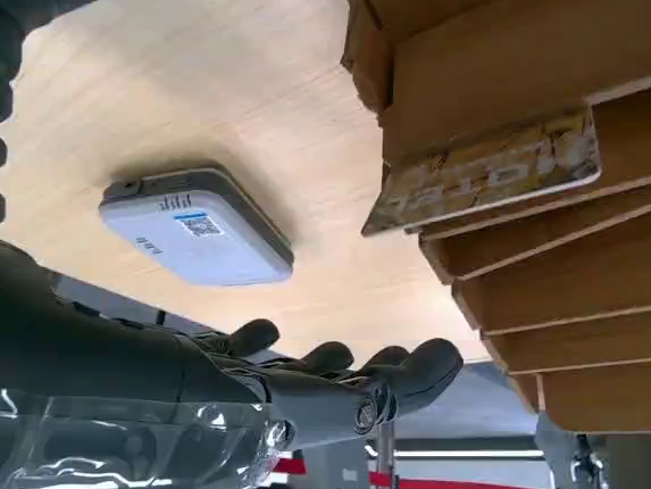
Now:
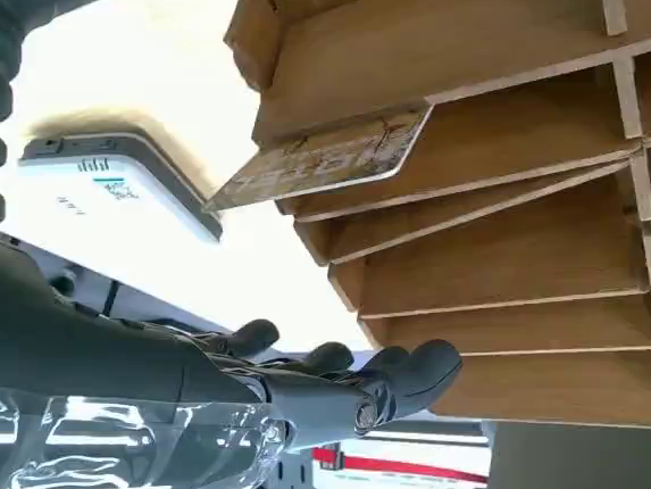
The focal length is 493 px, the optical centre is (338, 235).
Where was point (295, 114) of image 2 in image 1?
[426, 129]
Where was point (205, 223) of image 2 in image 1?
[280, 253]
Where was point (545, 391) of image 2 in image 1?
out of view
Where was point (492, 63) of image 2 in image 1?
out of view
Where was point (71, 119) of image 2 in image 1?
[149, 160]
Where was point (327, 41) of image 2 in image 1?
[446, 53]
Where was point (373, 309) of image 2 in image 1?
[498, 325]
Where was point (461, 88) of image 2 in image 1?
[628, 83]
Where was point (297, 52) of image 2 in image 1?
[413, 68]
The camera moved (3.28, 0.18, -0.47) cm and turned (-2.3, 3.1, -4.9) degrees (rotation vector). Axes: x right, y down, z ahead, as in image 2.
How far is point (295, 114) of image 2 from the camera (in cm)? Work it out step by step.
Same point in image 1: (426, 129)
Lens distortion: small
With the camera's turn undone = (426, 129) rotated by (2.3, -3.1, 4.9) degrees = (409, 116)
Disparity in x = 409 - 295 = 114 px
Pixels from centre = 409 - 338 = 71 px
Depth = (focal length × move right - pixels from centre × move ahead) / disparity = (493 × 3.28 - 71 × (-0.47)) / 114 = (1617.04 - (-33.37)) / 114 = 1650.41 / 114 = 14.5 cm
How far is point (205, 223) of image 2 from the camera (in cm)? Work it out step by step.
Same point in image 1: (280, 253)
Lens distortion: small
With the camera's turn undone = (280, 253) rotated by (2.3, -3.1, 4.9) degrees = (252, 227)
Disparity in x = 252 - 205 = 47 px
Pixels from centre = 252 - 338 = -86 px
Depth = (focal length × move right - pixels from centre × move ahead) / disparity = (493 × 3.28 - (-86) × (-0.47)) / 47 = (1617.04 - 40.42) / 47 = 1576.62 / 47 = 33.5 cm
